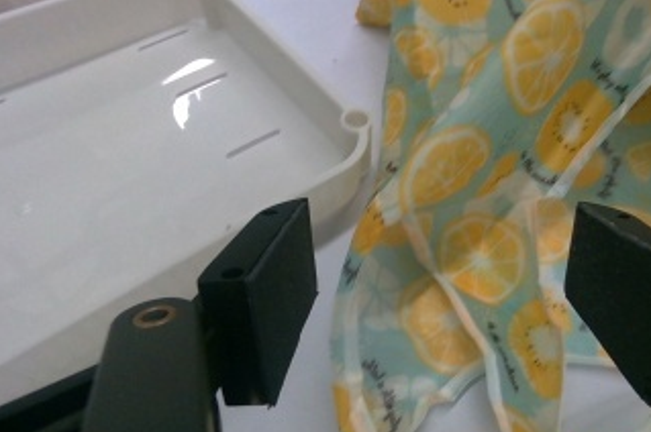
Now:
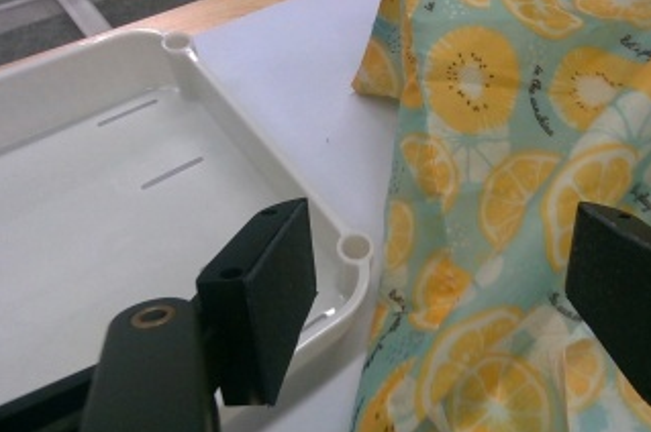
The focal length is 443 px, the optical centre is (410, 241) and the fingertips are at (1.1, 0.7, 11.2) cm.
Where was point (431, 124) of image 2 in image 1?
[418, 17]
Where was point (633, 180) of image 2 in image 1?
[588, 44]
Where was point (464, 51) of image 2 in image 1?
out of view
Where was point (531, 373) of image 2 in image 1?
[509, 228]
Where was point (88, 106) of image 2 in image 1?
[130, 34]
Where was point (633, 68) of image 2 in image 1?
out of view
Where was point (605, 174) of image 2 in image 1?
[554, 22]
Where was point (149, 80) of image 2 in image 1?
[181, 13]
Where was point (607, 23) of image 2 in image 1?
out of view
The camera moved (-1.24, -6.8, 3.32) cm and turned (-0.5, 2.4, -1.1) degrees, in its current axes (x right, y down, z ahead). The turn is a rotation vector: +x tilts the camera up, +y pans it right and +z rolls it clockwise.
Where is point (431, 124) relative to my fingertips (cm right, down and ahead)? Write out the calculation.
In image 1: (418, 17)
Lens distortion: small
Without the rotation = (418, 17) rotated by (0.5, -2.4, 1.1) degrees = (404, 12)
Shift in y = 12 - 124 = -112 px
Pixels from centre = 12 - 241 = -229 px
Depth = (focal length * move down - pixels from centre * move ahead) / shift = (443 * (-6.8) - (-229) * 3.32) / (-112) = (-3012.4 - (-760.28)) / (-112) = -2252.12 / (-112) = 20.1 cm
Right of the camera = (x - centre x) * depth / focal length = (431 - 410) * 20.1 / 443 = 1.0 cm
Down from the camera = (y - centre y) * depth / focal length = (124 - 241) * 20.1 / 443 = -5.3 cm
From the fingertips = (right, down, depth) - fingertips = (1.0, -5.3, 20.1) - (1.1, 0.7, 11.2) = (-0.1, -6.0, 8.9) cm
Between the fingers? no
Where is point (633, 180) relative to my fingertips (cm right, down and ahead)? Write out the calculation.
In image 1: (588, 44)
Lens distortion: small
Without the rotation = (588, 44) rotated by (0.5, -2.4, 1.1) degrees = (571, 46)
Shift in y = 46 - 180 = -134 px
Pixels from centre = 46 - 241 = -195 px
Depth = (focal length * move down - pixels from centre * move ahead) / shift = (443 * (-6.8) - (-195) * 3.32) / (-134) = (-3012.4 - (-647.4)) / (-134) = -2365 / (-134) = 17.6 cm
Right of the camera = (x - centre x) * depth / focal length = (633 - 410) * 17.6 / 443 = 8.9 cm
Down from the camera = (y - centre y) * depth / focal length = (180 - 241) * 17.6 / 443 = -2.4 cm
From the fingertips = (right, down, depth) - fingertips = (8.9, -2.4, 17.6) - (1.1, 0.7, 11.2) = (7.8, -3.1, 6.4) cm
Between the fingers? no
